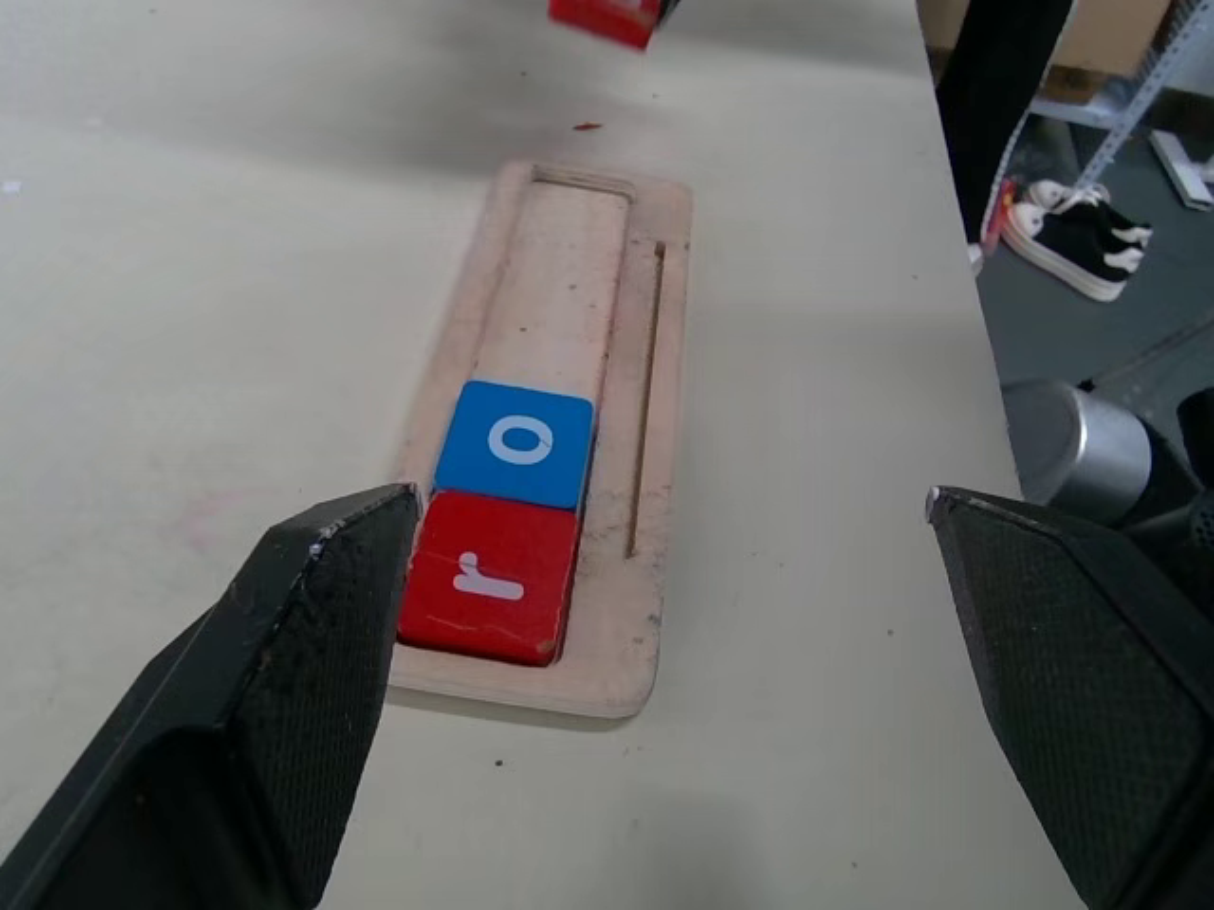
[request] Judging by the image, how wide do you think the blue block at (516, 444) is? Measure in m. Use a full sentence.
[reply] Edge to edge, the blue block at (516, 444) spans 0.032 metres.
